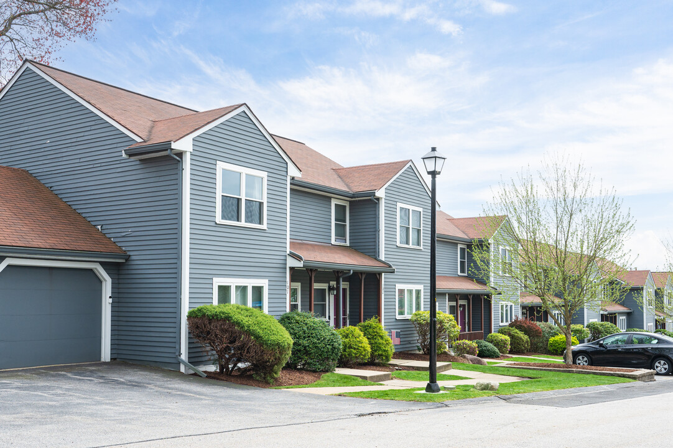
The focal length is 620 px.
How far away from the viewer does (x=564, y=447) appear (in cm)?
848

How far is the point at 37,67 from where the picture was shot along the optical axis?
60.9 ft

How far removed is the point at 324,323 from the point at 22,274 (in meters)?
7.97

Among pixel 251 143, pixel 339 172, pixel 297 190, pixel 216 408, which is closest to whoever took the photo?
pixel 216 408

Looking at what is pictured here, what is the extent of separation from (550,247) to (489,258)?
2.49 metres

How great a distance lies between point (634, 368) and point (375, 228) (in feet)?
36.7

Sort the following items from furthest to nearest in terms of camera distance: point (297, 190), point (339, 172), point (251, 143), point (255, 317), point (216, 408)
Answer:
point (339, 172) → point (297, 190) → point (251, 143) → point (255, 317) → point (216, 408)

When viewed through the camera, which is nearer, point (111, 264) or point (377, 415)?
point (377, 415)

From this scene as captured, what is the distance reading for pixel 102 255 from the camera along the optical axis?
1591 centimetres

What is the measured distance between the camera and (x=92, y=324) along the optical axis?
1616 centimetres

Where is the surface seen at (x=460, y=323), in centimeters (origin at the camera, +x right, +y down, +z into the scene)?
(689, 551, 3422)

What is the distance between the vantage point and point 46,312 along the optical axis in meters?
15.1

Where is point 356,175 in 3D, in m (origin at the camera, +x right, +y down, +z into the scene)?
(0.86, -2.06, 26.28)

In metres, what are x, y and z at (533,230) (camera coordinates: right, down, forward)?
(7.64, 0.25, 23.83)

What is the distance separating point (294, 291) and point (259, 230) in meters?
4.22

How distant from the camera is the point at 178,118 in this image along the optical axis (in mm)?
18188

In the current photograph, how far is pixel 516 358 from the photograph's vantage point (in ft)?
99.0

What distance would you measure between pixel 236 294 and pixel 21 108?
8.92 m

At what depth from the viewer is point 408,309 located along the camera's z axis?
26.0 m

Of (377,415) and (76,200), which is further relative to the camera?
(76,200)

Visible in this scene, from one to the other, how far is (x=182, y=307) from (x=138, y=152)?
14.0 ft

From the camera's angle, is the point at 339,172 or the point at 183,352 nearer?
the point at 183,352

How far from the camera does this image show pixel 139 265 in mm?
16484
